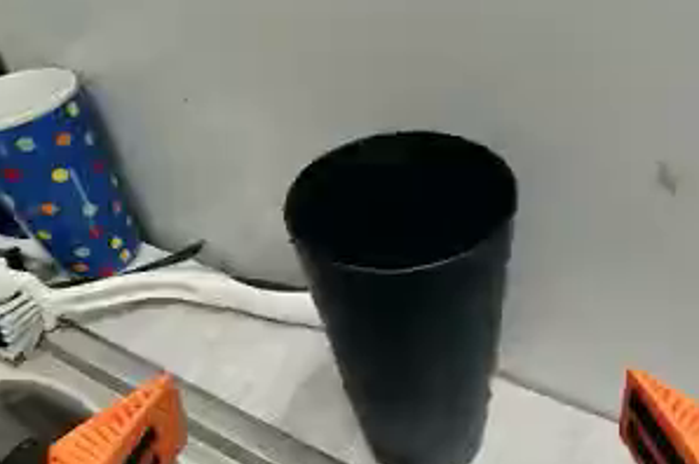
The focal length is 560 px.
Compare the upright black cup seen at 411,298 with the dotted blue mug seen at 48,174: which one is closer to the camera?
The upright black cup.
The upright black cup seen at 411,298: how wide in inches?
That'd be about 3 inches.
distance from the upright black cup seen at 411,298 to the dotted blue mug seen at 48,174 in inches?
Roughly 12 inches in a straight line.
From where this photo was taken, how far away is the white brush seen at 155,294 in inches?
The depth is 16 inches.
